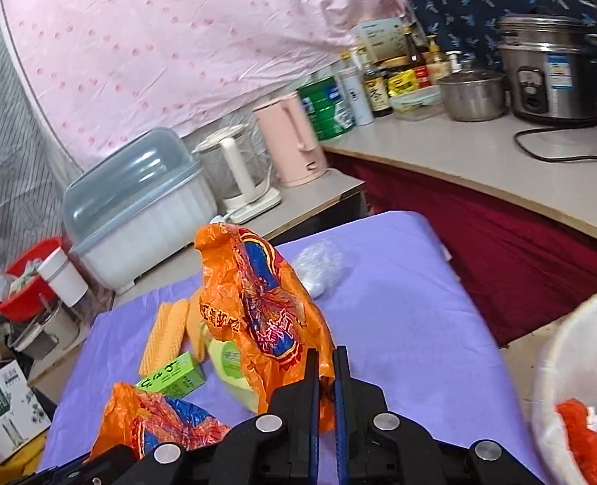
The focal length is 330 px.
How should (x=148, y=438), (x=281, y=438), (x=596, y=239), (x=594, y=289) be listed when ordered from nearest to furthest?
1. (x=281, y=438)
2. (x=148, y=438)
3. (x=596, y=239)
4. (x=594, y=289)

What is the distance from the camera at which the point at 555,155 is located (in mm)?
431

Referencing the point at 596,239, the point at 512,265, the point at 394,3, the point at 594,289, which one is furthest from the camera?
the point at 394,3

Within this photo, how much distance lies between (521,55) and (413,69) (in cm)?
46.3

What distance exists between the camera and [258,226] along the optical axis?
76.3 centimetres

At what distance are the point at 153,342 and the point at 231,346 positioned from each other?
7.81 inches

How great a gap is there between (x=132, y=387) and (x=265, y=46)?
99.9 centimetres

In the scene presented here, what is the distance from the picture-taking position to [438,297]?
346 millimetres

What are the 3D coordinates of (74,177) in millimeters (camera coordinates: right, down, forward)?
(-673, -214, 801)

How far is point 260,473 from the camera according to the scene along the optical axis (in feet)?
0.20

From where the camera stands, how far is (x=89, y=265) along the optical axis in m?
0.70

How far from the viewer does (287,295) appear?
0.17 meters

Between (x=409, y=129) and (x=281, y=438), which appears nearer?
(x=281, y=438)

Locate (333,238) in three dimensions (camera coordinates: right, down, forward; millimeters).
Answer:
(58, -7, 538)

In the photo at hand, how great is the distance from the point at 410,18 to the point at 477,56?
12.34 inches

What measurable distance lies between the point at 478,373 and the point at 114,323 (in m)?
0.64

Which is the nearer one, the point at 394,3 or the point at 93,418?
the point at 93,418

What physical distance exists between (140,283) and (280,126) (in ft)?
1.77

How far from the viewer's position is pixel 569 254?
0.37 metres

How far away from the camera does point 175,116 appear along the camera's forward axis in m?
0.86

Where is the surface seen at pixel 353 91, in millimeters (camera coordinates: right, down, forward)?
(160, -472, 926)

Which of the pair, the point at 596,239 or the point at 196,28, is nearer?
the point at 596,239

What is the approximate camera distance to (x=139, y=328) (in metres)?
0.52
